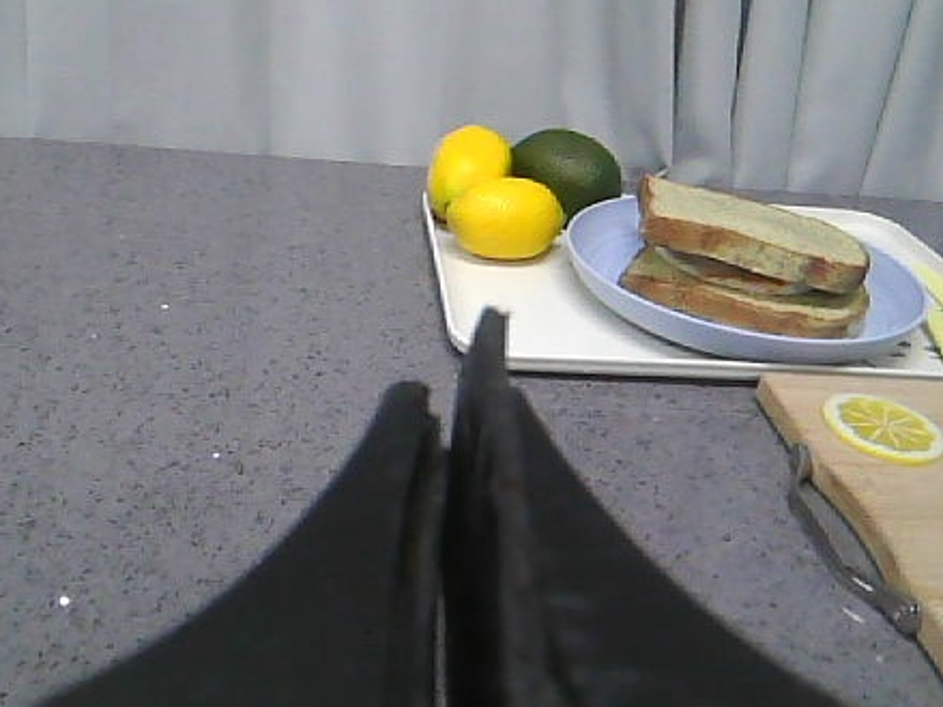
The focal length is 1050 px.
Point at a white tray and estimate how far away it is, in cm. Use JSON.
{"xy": [561, 332], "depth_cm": 62.6}
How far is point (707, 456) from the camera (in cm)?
52.2
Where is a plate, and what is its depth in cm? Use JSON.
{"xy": [604, 231], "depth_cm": 72.7}
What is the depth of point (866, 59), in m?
0.90
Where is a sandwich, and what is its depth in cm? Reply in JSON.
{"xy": [729, 258], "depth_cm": 62.4}
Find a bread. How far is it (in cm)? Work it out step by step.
Position in the image: (772, 241)
Opposite edges: (641, 206), (867, 268)
Size in the image = √((867 − 641)² + (268 − 206)²) = 234 px
Actual size ≈ 13.7 cm
Depth = focal length × actual size / size in the image = 1050 × 13.7 / 234 = 61.5 cm
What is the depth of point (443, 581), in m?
0.11
